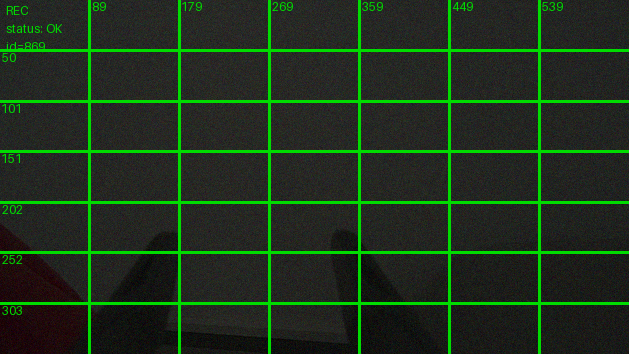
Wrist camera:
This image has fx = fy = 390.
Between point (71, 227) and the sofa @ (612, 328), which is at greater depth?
point (71, 227)

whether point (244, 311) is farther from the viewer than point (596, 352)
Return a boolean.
true

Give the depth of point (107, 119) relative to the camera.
roughly 52.5 cm

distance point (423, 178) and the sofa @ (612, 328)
roughly 28.7 cm

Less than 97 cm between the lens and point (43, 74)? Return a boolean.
true

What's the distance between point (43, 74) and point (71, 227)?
roughly 24.1 cm

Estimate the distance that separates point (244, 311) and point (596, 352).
roughly 49.6 cm

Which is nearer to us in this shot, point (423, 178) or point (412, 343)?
point (412, 343)

